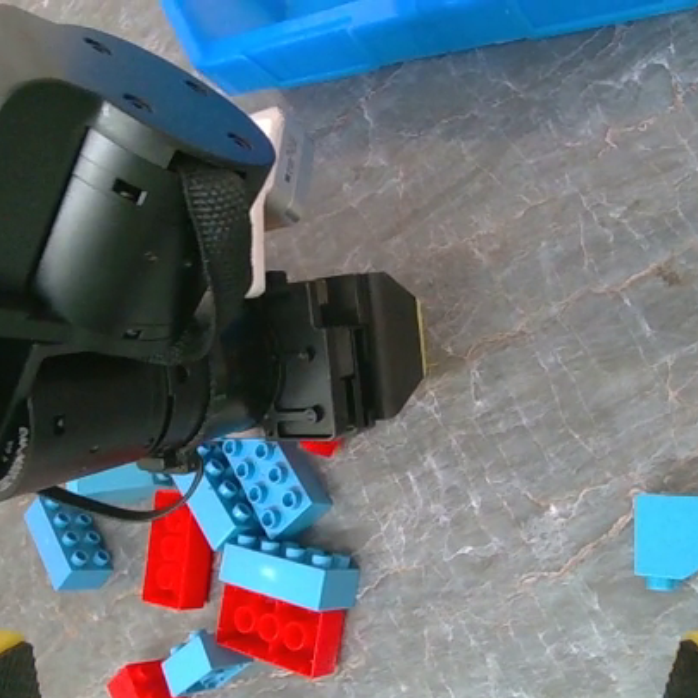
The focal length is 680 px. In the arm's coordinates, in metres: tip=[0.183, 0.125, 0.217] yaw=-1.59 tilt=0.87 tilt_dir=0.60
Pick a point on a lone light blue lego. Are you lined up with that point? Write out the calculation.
Lone light blue lego: at (683, 538)
Where the gripper would land if it went straight down: (649, 594)
Error right in the picture: about 0.019 m
Error up in the picture: about 0.020 m
Picture right, in the arm's axes = (cos(yaw), sin(yaw)) = (cos(-1.59), sin(-1.59)) = (-0.019, -1.000)
Picture up, in the arm's axes = (-sin(yaw), cos(yaw)) = (1.000, -0.019)
Move = error right * picture right + error up * picture up = 0.019 * (-0.019, -1.000) + 0.020 * (1.000, -0.019) = (0.020, -0.019) m
New position = tip + move = (0.183, 0.125) + (0.020, -0.019) = (0.203, 0.106) m
Distance to move = sqrt(0.020^2 + (-0.019)^2) = 0.028 m
Lined up (within 0.02 m)? 0.028 >= 0.02, so no
